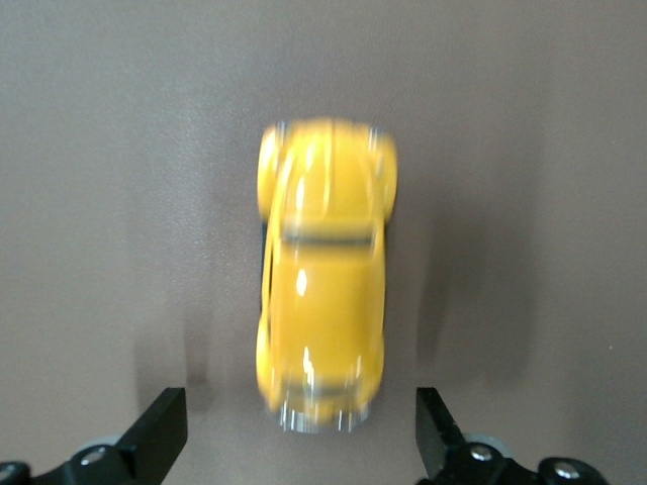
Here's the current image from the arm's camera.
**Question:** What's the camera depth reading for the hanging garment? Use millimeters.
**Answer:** not visible

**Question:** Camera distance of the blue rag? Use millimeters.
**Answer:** not visible

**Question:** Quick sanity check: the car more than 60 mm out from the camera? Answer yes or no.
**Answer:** yes

